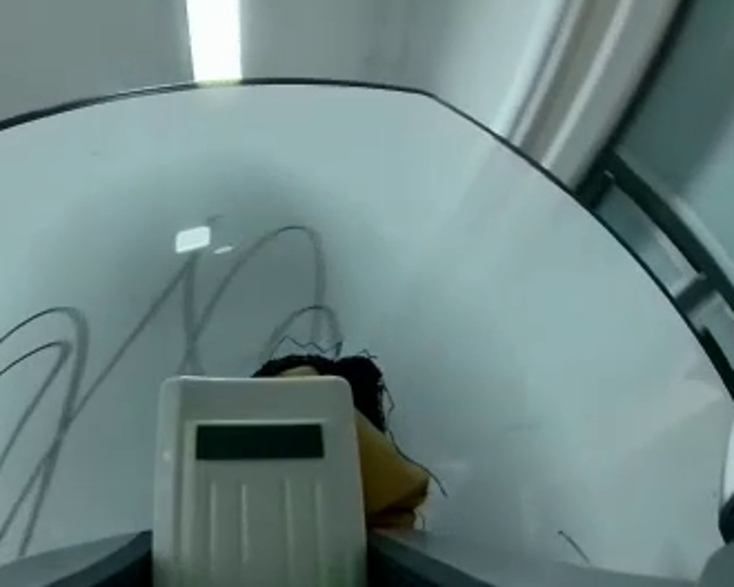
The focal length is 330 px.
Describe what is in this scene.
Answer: A pale surface with a dark edge has looping grey lines drawn on it. A cream-coloured part with a dark rectangle stands at the bottom, partly hiding something yellow with a dark, stringy top. A bright light and some dark bars can be seen beyond the edge.
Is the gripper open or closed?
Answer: It isn't clear, because the cream part in front hides whatever gap there may be.
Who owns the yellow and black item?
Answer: Can't tell from the photo.
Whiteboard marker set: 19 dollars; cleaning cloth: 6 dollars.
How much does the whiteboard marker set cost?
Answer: 19 dollars
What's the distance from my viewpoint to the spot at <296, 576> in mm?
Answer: 70
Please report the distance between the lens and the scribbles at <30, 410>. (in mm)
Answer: 80
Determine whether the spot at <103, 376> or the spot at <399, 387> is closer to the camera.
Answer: spot at <103, 376>
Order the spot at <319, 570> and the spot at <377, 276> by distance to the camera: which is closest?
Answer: spot at <319, 570>
